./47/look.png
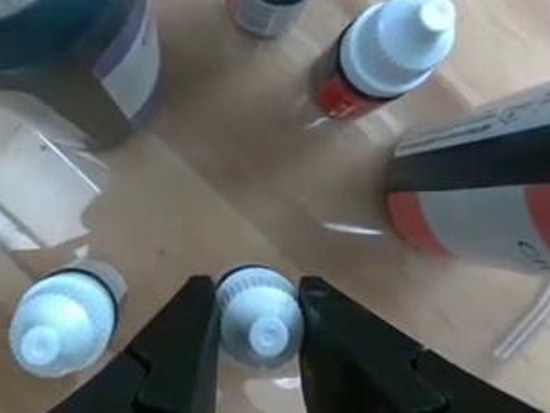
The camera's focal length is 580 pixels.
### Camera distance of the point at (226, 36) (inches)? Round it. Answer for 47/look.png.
6 in

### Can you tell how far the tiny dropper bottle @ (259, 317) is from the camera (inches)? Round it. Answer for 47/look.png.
4 in

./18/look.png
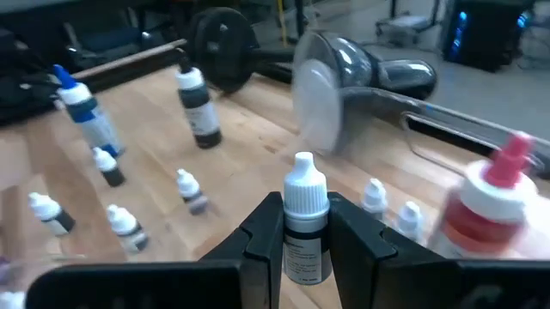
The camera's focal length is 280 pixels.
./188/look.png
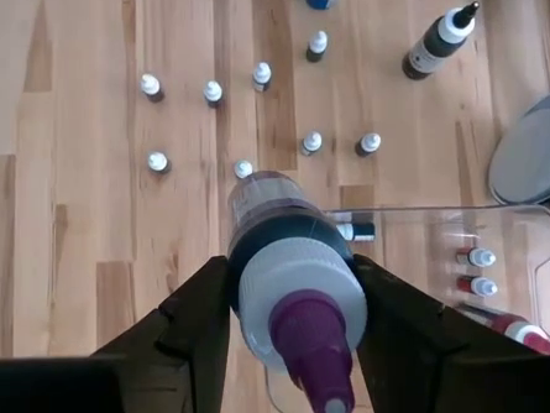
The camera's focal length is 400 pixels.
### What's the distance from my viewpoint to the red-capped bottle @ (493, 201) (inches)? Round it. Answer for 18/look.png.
6 in

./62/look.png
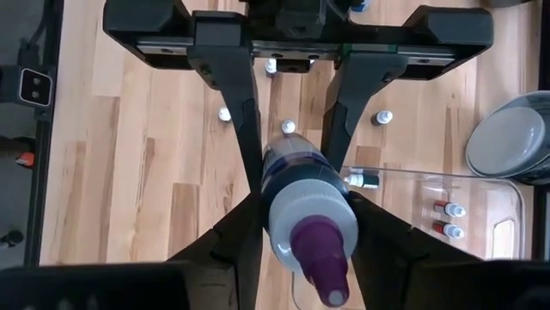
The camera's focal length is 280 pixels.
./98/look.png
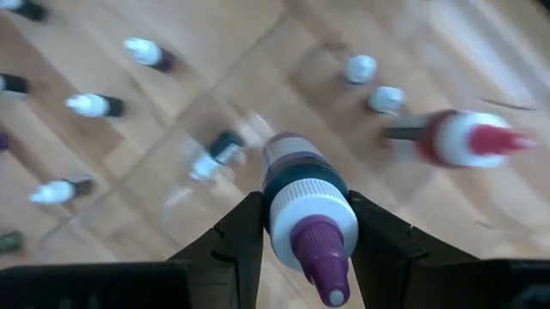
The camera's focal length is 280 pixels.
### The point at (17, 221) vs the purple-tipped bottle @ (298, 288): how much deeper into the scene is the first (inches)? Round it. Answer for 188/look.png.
13 in

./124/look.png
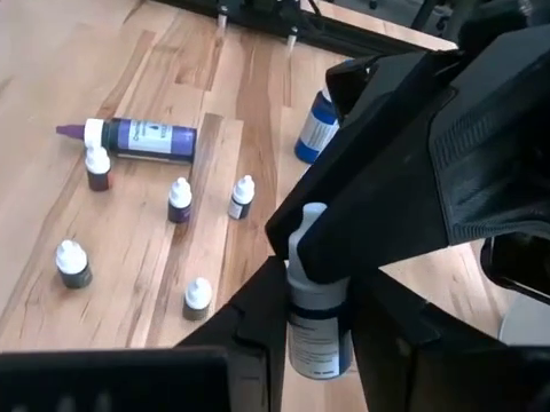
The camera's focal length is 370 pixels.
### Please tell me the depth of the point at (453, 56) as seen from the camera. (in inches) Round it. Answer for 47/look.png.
6 in

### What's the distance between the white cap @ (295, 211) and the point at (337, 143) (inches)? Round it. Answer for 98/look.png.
6 in

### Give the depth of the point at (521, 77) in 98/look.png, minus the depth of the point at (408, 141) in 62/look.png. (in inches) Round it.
-8 in

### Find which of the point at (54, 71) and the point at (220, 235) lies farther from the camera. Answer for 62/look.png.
The point at (54, 71)

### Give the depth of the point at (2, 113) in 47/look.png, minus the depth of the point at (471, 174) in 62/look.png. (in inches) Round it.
-11 in

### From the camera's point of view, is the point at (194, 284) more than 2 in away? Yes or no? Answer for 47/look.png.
Yes

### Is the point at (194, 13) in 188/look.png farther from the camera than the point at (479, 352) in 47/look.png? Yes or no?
Yes

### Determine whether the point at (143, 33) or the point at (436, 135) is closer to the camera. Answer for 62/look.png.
The point at (143, 33)

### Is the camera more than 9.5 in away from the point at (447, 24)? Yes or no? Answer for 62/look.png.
No

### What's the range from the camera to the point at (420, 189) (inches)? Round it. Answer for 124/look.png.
3 in

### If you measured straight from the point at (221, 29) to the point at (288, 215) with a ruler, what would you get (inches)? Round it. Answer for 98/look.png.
8 in

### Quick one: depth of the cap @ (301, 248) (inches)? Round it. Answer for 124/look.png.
3 in

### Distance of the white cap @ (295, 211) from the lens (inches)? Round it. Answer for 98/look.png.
3 in

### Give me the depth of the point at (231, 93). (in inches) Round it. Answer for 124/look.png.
18 in

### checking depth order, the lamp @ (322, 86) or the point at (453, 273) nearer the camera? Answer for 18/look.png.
The point at (453, 273)

